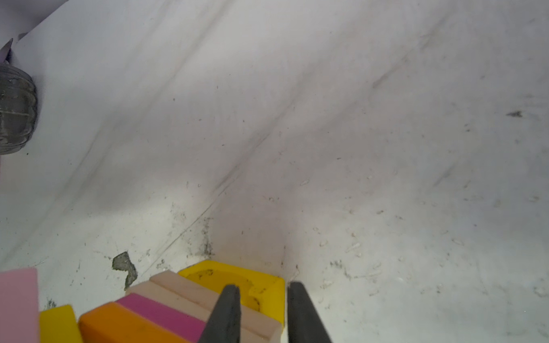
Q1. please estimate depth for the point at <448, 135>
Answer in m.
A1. 0.130

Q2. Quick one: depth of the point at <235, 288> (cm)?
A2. 9.3

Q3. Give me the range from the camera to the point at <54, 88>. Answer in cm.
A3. 28.5

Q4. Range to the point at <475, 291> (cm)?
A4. 12.7

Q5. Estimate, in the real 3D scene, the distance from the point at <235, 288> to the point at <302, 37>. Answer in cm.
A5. 13.4

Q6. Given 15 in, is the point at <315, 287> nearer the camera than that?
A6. Yes.

